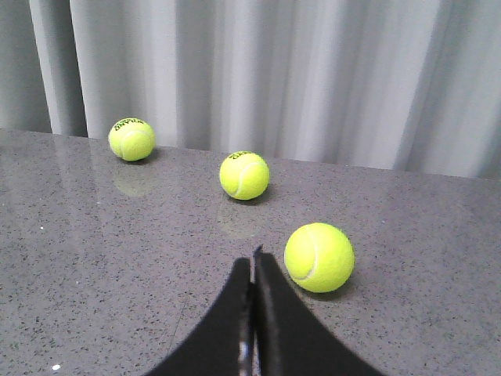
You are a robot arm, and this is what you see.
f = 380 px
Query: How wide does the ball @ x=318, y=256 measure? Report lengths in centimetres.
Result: 6.6 centimetres
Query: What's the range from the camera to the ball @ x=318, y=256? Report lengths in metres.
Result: 0.353 metres
